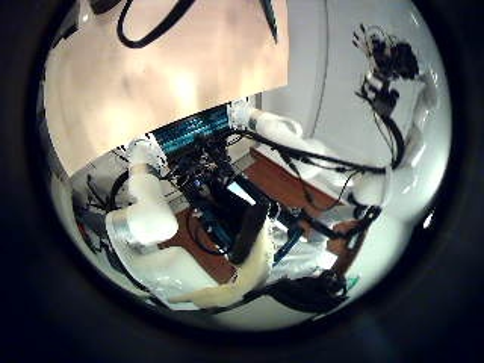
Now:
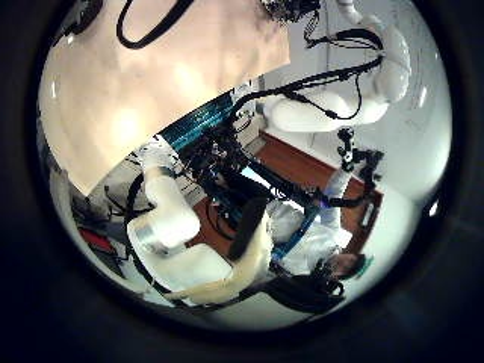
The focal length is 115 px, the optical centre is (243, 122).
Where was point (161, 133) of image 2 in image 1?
[153, 133]
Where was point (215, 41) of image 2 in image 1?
[219, 54]
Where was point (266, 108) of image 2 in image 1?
[259, 125]
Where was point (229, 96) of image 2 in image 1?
[225, 108]
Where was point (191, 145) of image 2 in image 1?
[180, 151]
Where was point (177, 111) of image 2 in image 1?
[172, 114]
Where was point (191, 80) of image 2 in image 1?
[191, 87]
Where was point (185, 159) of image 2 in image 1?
[172, 164]
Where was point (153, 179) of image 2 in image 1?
[138, 175]
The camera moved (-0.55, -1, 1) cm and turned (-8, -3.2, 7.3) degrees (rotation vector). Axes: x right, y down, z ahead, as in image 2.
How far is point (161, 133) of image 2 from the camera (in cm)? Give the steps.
In image 1: (153, 133)
Lens distortion: too large to triangulate
Depth by eye ≈ 35.0 cm
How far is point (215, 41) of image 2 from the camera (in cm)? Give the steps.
In image 1: (219, 54)
Lens distortion: too large to triangulate
Depth by eye ≈ 32.1 cm
